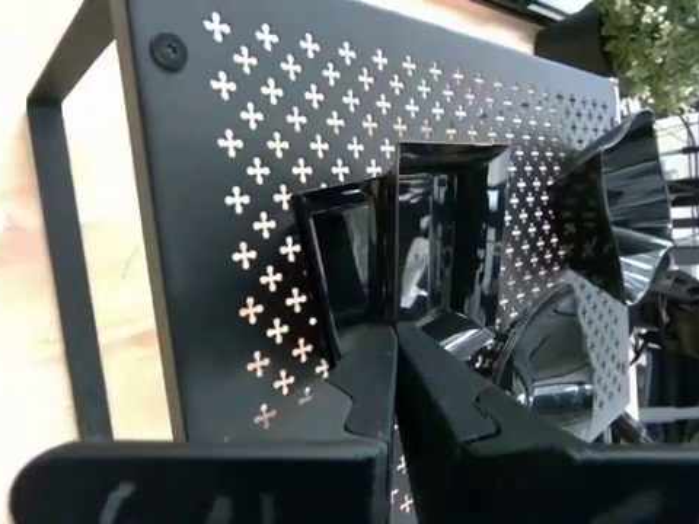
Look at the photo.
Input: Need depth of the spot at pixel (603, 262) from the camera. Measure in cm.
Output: Around 24.0 cm
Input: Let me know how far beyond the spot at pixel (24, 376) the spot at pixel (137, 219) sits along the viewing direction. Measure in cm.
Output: Around 3.7 cm
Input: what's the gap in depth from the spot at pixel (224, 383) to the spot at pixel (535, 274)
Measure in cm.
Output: Around 11.8 cm
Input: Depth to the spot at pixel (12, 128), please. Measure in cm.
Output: Around 22.6 cm
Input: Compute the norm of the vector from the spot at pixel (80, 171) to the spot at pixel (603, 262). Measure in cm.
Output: Around 27.4 cm
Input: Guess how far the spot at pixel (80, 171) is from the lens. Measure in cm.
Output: Around 24.5 cm
